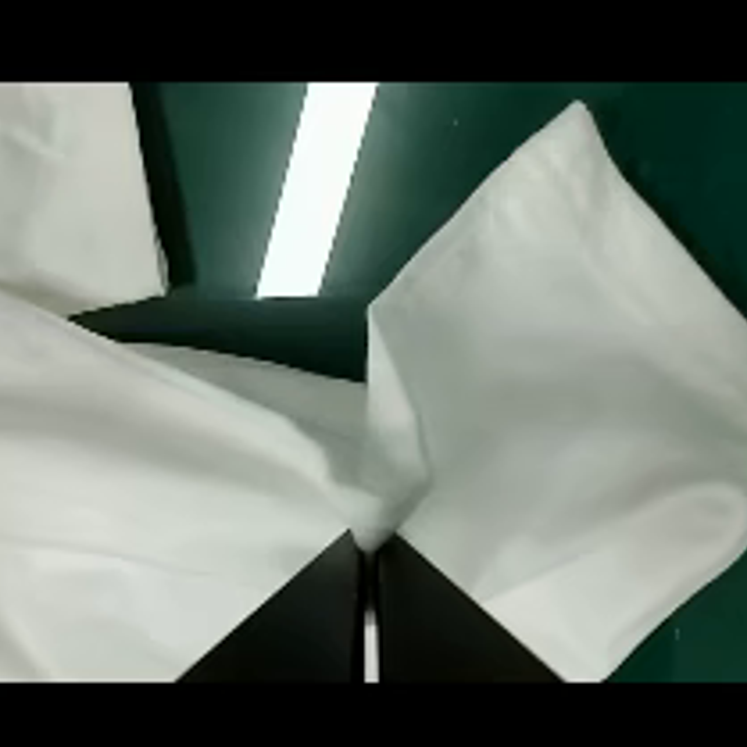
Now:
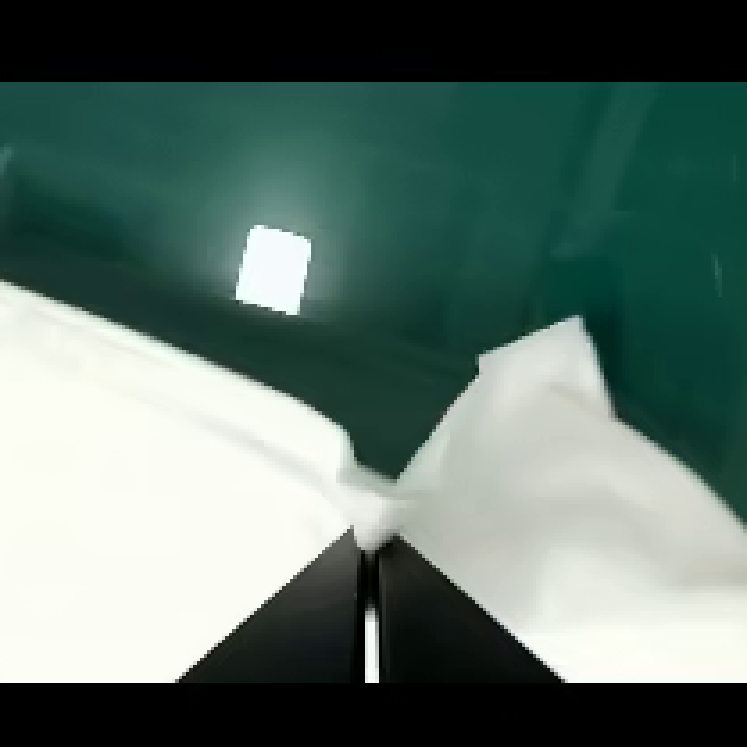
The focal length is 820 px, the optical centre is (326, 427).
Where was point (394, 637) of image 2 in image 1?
on the gripper
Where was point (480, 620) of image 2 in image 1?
on the gripper
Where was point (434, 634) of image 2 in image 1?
on the gripper
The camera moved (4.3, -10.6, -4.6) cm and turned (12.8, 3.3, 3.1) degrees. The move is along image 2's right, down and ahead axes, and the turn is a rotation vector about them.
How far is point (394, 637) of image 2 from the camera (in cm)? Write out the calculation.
In image 1: it moves with the camera, so can't triangulate
Depth by eye ≈ 11.8 cm
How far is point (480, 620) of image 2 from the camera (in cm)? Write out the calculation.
In image 1: it moves with the camera, so can't triangulate
Depth by eye ≈ 12.1 cm
